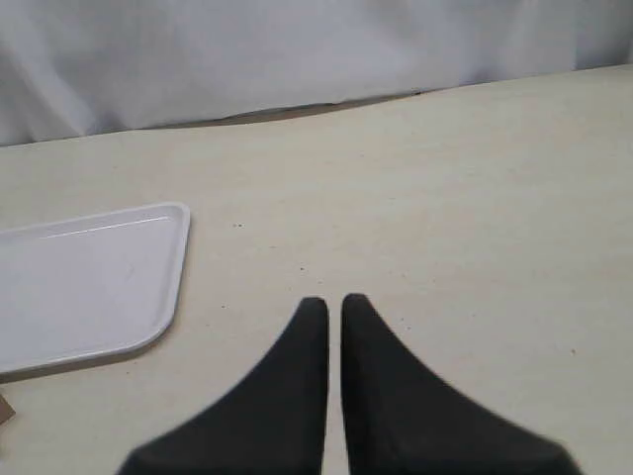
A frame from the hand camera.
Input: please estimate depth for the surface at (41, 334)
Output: 38.5 cm
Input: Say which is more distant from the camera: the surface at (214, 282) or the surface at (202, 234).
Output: the surface at (202, 234)
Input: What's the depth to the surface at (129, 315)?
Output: 39.1 cm
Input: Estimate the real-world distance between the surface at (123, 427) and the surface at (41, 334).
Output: 12.6 cm
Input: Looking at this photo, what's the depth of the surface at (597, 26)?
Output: 65.8 cm
